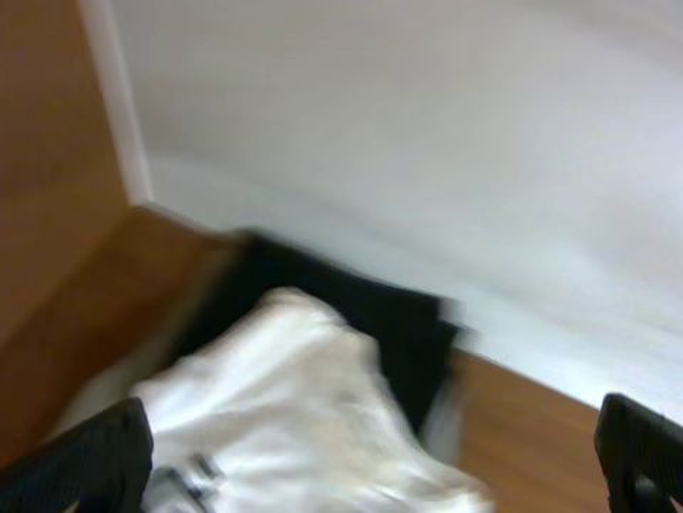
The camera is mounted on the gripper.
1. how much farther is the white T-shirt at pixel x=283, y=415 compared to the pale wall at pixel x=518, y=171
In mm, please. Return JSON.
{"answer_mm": 52}
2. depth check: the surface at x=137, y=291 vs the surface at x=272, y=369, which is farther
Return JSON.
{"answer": "surface at x=137, y=291"}
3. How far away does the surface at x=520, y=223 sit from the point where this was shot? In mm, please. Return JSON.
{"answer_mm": 361}
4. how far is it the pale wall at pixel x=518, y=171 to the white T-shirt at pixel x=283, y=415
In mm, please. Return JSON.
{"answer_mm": 264}
